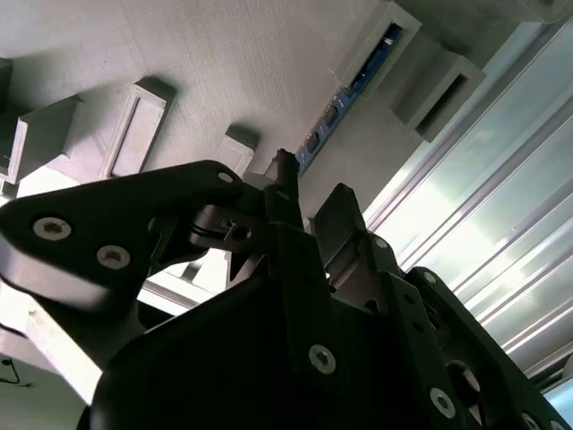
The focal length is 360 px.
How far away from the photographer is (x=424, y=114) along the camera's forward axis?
0.153 metres

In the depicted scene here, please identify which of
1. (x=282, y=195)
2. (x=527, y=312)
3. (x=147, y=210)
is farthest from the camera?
(x=527, y=312)

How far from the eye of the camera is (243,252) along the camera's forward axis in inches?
4.46

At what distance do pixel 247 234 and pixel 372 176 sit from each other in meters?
0.106

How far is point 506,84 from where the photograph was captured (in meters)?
0.174

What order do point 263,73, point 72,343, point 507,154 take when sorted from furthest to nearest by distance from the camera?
point 507,154, point 263,73, point 72,343

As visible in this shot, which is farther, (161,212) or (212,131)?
(212,131)

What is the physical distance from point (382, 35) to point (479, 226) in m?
0.136

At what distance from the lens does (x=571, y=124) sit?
18.3 centimetres

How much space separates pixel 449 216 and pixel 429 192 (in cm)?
2.3

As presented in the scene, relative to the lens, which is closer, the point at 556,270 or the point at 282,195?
the point at 282,195

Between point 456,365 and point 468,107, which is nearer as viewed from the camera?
point 456,365

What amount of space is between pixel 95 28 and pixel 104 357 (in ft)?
0.509

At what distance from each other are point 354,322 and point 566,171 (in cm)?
18.3

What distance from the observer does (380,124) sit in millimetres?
180

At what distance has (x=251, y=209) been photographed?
112mm

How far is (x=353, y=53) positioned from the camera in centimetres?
15.0

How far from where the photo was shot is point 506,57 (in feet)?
0.550

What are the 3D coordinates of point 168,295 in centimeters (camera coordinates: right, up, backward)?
(-8.4, -6.0, -25.4)

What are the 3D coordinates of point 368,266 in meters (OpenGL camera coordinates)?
(0.027, -0.017, -0.114)

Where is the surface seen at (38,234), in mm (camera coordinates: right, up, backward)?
(-48, -4, -68)

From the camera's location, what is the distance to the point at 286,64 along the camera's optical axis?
16.6 cm

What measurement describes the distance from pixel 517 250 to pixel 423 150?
3.89 inches
